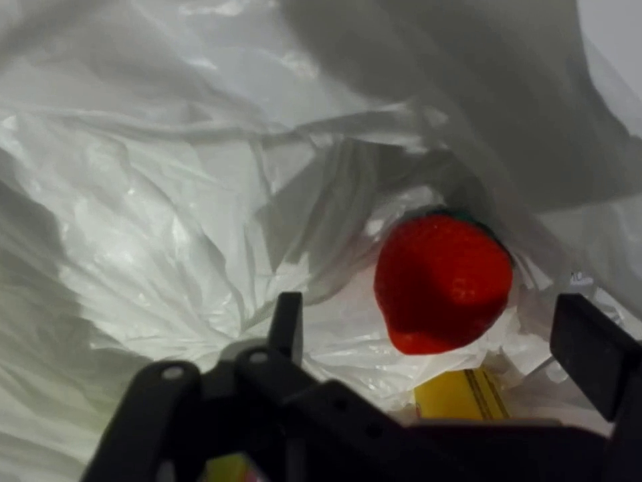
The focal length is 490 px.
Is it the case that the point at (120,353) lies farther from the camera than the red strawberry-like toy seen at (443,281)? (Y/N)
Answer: Y.
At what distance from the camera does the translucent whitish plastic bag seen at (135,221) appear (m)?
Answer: 0.171 meters.
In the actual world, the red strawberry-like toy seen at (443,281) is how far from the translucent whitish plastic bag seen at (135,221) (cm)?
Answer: I'd say 10.6 centimeters.
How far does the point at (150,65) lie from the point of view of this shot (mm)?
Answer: I'd say 132 millimeters.
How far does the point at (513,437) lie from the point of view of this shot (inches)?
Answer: 3.6 inches or so.
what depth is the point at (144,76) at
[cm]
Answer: I'd estimate 13.5 centimeters.
